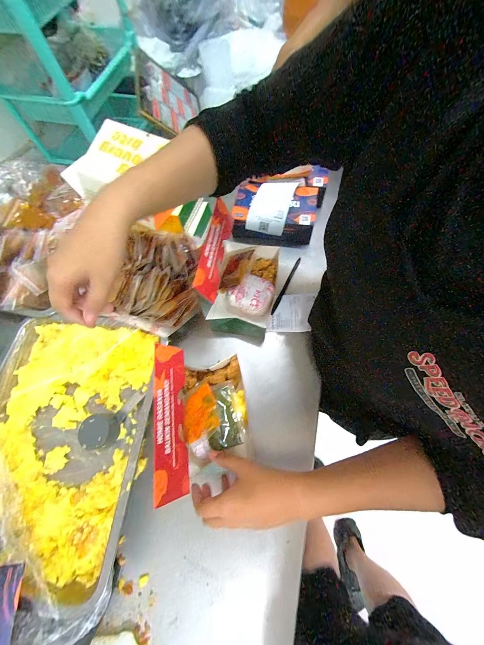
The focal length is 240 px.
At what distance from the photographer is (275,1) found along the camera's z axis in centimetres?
82.3

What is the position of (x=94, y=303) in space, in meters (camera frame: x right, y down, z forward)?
(-0.158, -0.020, 0.259)

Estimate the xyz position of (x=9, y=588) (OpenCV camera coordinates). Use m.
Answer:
(-0.282, 0.322, 0.293)

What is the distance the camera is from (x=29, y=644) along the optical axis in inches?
11.28

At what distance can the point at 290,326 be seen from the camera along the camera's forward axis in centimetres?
47.0

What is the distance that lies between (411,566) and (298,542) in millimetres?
1681

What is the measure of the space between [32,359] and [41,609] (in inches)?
14.08

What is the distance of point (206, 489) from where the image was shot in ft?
1.13

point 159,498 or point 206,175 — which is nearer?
point 159,498

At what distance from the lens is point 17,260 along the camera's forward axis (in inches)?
20.12

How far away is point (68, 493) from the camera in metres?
0.38

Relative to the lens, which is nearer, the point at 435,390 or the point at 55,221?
the point at 435,390

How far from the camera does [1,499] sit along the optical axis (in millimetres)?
364

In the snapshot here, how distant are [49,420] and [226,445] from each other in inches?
13.40

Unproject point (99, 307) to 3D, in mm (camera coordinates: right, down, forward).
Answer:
(-155, -16, 263)

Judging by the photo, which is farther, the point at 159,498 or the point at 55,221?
the point at 55,221

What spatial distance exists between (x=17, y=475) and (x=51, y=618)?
0.19 m

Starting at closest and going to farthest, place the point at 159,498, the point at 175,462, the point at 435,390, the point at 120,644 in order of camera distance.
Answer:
the point at 435,390 → the point at 159,498 → the point at 175,462 → the point at 120,644

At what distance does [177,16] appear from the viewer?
0.73 meters

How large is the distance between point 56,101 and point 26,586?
2.698 feet

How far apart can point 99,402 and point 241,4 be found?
1281mm

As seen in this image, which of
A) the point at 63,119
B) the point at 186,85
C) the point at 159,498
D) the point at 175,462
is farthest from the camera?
the point at 186,85

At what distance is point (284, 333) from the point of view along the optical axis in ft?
1.56
